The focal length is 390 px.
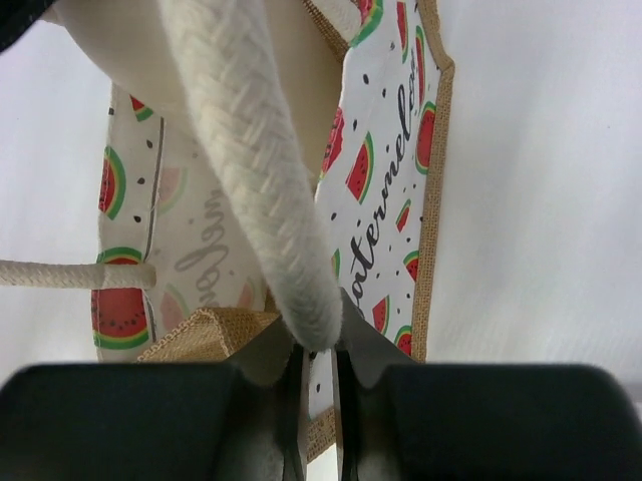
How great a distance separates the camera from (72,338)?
1.278 ft

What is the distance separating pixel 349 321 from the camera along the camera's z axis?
4.15 inches

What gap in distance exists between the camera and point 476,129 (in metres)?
0.27

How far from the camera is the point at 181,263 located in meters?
0.21

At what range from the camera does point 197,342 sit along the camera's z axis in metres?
0.15

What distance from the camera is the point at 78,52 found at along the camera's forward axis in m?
0.41

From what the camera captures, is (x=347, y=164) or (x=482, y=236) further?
(x=482, y=236)

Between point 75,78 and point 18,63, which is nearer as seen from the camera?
point 75,78

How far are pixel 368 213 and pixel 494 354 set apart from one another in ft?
0.50

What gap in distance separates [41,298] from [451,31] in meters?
0.46

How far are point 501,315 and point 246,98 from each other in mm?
246

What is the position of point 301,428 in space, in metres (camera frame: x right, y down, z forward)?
(-0.006, 0.050, 0.107)

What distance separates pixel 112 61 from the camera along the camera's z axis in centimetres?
13.4

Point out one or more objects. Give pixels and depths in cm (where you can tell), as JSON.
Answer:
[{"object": "bag", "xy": [391, 200]}, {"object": "handle", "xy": [256, 170], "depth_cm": 5.9}]

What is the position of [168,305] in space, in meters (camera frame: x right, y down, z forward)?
(-0.081, 0.031, 0.203)

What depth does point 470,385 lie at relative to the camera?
3.3 centimetres

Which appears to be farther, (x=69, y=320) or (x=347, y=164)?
(x=69, y=320)

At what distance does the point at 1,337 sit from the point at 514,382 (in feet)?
1.81
